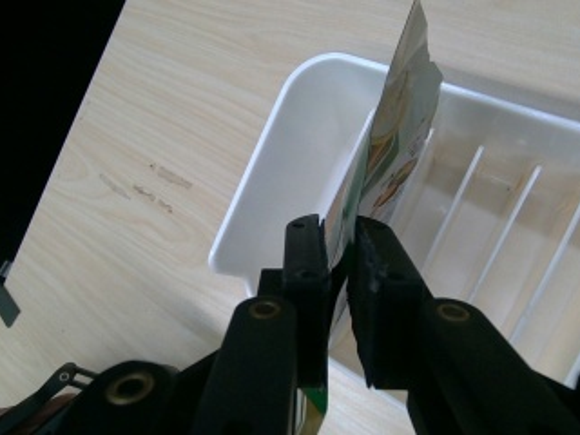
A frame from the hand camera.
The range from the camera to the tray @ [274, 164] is 20.9 cm.
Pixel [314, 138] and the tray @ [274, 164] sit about 3.6 cm from each other.
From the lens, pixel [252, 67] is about 30.9 cm away.
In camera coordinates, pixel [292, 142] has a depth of 21.3 cm.
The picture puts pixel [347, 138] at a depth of 26.5 cm.
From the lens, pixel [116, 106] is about 36.6 cm away.
